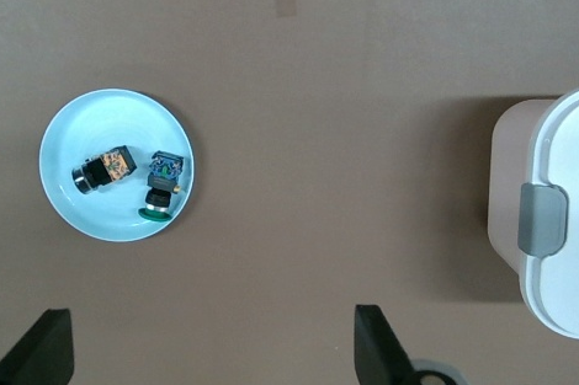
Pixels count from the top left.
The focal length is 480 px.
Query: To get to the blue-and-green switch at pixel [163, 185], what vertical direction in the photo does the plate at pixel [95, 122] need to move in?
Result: down
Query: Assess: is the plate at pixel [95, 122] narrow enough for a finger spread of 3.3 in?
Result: nope
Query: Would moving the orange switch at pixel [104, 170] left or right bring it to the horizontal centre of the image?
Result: right
